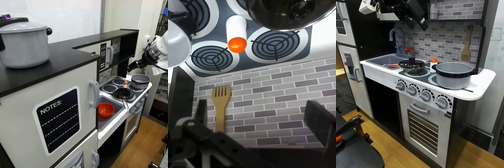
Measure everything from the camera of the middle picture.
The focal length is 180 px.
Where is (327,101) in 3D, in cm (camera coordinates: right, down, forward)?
(13.8, 3.2, 36.6)

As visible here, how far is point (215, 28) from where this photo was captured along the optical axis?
0.311 m

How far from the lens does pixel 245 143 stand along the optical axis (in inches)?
14.17

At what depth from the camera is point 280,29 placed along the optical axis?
0.279 m

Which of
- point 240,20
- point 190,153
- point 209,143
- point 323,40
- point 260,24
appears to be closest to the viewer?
point 209,143

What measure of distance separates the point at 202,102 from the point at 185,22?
15.7 cm

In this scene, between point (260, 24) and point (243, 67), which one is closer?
point (260, 24)

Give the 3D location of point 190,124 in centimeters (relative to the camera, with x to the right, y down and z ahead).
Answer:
(-3.9, 2.6, 10.9)

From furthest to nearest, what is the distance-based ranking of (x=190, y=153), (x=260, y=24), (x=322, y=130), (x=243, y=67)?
(x=243, y=67)
(x=260, y=24)
(x=322, y=130)
(x=190, y=153)

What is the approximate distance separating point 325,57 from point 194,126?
14.26 inches

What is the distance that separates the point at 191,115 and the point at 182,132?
0.322 meters

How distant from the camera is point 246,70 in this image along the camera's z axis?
0.429 metres

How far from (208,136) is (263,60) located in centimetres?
32.2

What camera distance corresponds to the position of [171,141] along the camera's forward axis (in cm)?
10.2

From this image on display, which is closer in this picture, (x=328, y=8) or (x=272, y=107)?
(x=328, y=8)

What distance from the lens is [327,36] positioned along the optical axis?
1.160 ft

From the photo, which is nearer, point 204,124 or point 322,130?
point 204,124

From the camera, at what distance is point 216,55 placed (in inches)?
14.82

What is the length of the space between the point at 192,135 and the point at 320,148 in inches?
7.14

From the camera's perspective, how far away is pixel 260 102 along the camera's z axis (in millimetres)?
394

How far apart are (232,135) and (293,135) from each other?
117 millimetres

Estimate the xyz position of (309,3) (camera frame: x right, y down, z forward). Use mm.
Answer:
(65, -93, 223)

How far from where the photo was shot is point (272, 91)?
398 millimetres
